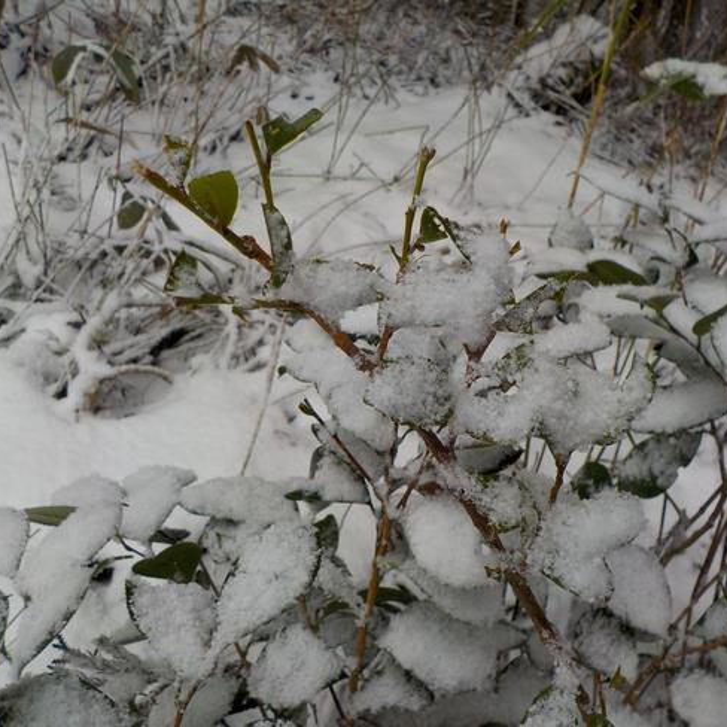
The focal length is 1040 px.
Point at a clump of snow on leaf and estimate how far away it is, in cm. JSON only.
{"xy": [60, 575], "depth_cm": 50.5}
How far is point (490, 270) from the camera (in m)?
0.465
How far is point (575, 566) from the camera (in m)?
0.496
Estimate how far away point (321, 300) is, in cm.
46.7
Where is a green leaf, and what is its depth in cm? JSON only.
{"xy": [279, 245], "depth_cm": 44.8}
